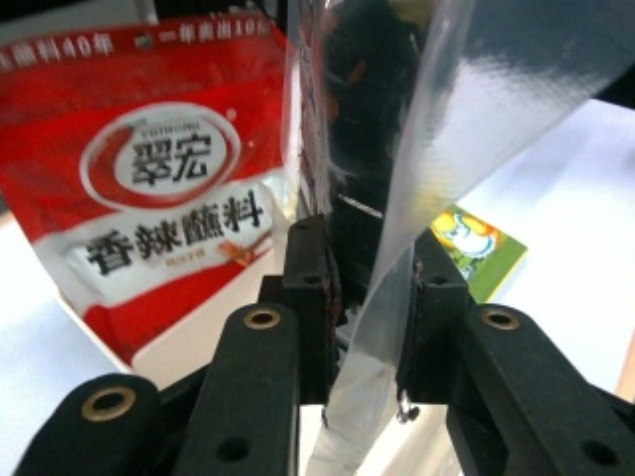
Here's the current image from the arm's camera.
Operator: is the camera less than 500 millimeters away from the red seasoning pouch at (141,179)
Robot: Yes
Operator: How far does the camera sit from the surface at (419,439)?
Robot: 268 millimeters
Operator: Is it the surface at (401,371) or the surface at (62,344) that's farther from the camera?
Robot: The surface at (62,344)
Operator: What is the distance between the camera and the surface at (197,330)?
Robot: 301 millimeters
